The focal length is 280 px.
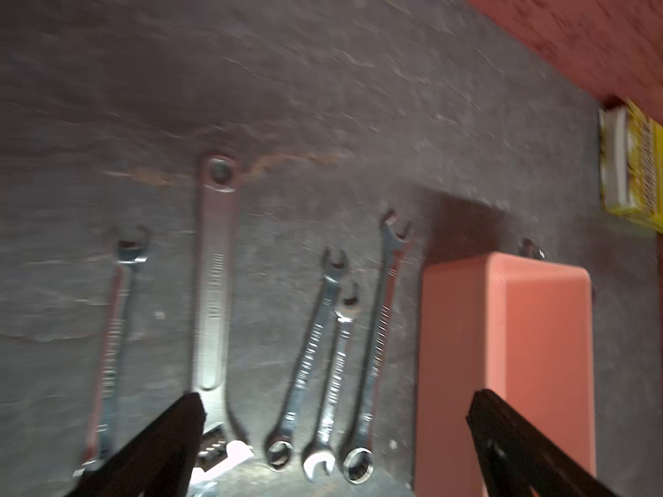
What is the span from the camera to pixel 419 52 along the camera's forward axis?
31.9 cm

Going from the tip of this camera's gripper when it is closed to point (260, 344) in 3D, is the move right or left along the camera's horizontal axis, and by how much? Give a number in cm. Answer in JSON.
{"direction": "left", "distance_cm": 5.8}

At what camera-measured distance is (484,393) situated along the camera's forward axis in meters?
0.088

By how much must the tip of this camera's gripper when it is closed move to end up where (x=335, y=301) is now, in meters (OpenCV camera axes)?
(0.002, -0.006, 0.153)

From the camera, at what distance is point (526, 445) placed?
68 mm

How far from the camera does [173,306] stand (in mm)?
199

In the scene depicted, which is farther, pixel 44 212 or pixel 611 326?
pixel 611 326

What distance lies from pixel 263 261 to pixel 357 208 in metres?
0.100

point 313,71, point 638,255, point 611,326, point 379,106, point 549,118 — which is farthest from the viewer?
point 638,255

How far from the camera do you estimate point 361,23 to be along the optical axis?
0.287 meters

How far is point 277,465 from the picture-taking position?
21.9 centimetres

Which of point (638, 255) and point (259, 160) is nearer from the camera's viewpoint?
point (259, 160)

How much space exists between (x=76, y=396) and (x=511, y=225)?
455mm

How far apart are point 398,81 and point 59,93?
0.286m

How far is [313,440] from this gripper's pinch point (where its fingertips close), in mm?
171

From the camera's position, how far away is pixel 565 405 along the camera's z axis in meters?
0.271

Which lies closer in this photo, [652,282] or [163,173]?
[163,173]

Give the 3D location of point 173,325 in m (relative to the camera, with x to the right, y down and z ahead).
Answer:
(-0.111, 0.051, 0.199)

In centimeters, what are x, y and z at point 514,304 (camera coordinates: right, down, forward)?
(21.7, 6.2, 32.7)

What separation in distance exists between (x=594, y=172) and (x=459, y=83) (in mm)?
333

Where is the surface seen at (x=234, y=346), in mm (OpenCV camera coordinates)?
(-74, 70, 214)

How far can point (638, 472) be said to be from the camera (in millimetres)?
466

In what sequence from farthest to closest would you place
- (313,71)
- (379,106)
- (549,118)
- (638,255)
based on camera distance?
1. (638,255)
2. (549,118)
3. (379,106)
4. (313,71)

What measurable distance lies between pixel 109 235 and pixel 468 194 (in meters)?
0.351

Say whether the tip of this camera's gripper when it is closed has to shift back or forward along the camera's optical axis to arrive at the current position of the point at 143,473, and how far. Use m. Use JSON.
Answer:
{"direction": "back", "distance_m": 0.027}

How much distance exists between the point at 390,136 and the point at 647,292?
2.064 feet

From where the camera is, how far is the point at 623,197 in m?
0.445
